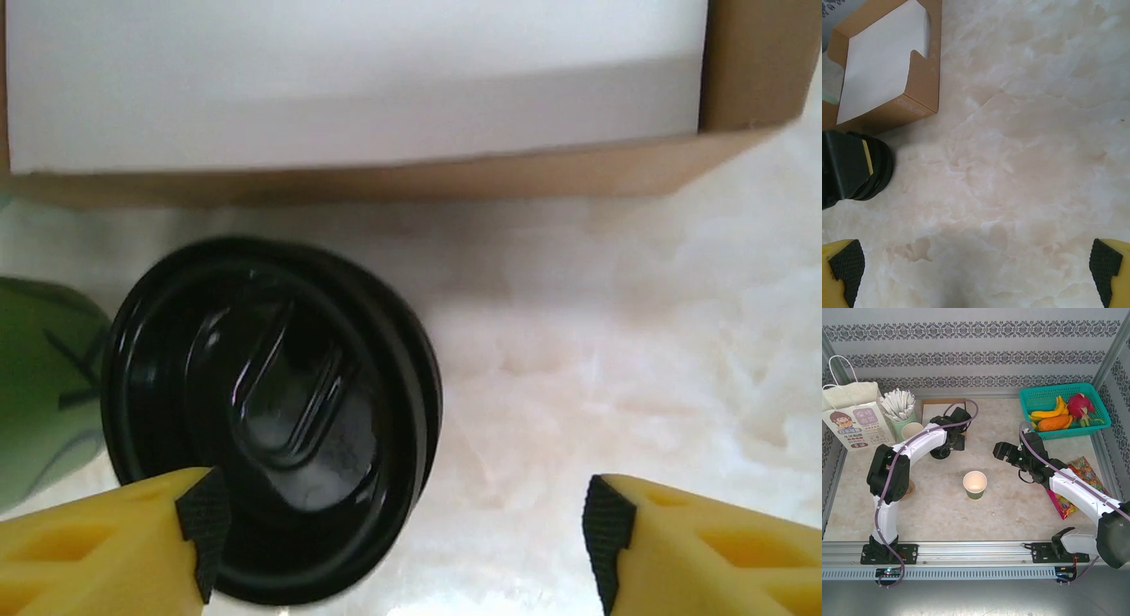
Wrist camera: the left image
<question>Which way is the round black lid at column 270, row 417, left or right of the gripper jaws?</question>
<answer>Left.</answer>
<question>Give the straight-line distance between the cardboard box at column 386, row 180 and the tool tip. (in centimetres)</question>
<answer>7.3 centimetres.</answer>
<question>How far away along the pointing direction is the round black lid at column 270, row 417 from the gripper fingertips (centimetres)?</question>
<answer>5.0 centimetres.</answer>
